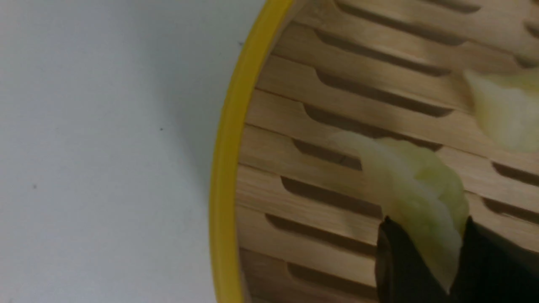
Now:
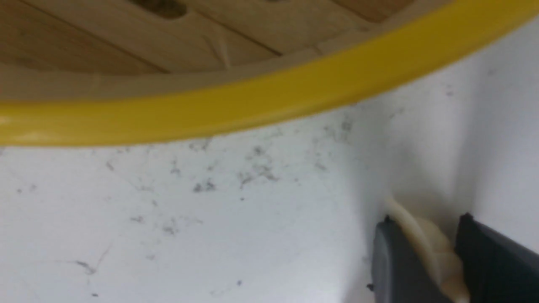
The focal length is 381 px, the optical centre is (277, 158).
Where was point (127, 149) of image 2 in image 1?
out of view
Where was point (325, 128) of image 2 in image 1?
out of view
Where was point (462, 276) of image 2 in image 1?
on the gripper
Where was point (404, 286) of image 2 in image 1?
on the gripper
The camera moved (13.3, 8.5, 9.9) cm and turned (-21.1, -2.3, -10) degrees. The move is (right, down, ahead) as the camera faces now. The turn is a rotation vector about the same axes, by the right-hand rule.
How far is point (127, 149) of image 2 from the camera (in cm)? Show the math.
In image 1: out of view, so can't triangulate
Depth ~ 10.8 cm
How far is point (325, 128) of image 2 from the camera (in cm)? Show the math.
In image 1: out of view, so can't triangulate
Depth ~ 10.4 cm
